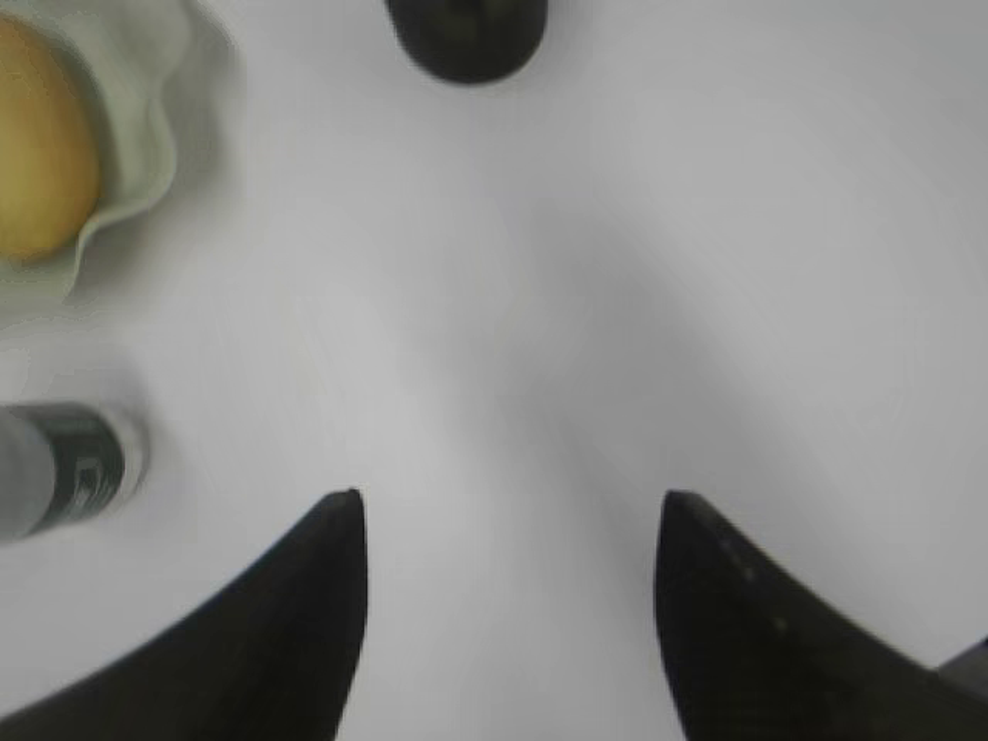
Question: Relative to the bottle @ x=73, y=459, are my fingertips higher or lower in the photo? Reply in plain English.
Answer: In the photo, the fingertips appear lower than the bottle @ x=73, y=459.

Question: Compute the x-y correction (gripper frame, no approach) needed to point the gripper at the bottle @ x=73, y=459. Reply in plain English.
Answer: It's 17 cm to the left and 8 cm down in the gripper's frame.

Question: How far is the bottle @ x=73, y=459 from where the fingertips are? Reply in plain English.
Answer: Around 26 cm to the bottle @ x=73, y=459.

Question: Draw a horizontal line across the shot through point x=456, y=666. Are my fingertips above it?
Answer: Yes.

